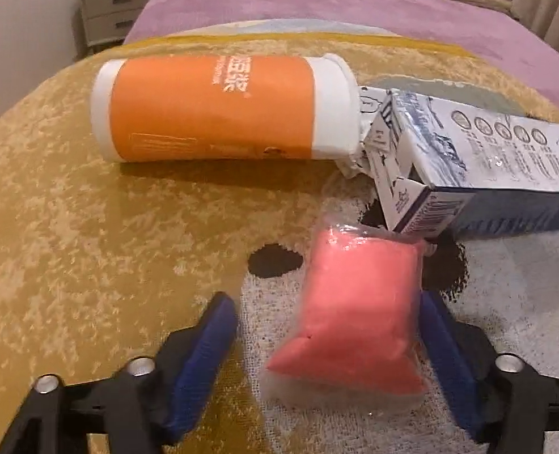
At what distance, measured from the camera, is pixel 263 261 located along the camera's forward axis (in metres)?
0.142

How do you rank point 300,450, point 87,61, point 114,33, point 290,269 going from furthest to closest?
1. point 114,33
2. point 87,61
3. point 290,269
4. point 300,450

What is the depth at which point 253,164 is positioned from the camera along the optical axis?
173 millimetres

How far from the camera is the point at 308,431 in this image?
103 mm

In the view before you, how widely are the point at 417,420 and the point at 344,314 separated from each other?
50 mm

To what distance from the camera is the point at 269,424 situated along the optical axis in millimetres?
104

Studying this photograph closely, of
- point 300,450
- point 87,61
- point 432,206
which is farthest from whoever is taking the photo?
point 87,61

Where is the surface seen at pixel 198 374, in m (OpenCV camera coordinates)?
(-0.021, 0.037, 0.081)

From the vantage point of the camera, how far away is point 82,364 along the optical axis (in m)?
0.111

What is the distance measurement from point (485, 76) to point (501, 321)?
0.753 ft

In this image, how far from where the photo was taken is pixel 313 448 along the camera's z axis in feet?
0.326

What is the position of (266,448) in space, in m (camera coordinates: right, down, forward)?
(-0.007, 0.073, 0.099)

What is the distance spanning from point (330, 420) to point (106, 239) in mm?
118

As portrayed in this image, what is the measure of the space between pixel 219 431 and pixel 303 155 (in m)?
0.107

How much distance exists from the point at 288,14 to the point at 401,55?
0.716 m

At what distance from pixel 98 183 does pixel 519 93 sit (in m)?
0.328

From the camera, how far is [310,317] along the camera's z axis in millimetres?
108

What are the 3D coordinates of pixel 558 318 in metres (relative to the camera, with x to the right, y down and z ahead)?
(0.131, 0.047, 0.123)

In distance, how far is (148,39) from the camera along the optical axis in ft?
0.820

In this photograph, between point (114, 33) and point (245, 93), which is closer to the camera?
point (245, 93)

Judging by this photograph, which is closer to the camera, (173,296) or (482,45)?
(173,296)

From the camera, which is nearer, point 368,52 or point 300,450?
point 300,450

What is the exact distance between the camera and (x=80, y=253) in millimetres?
138
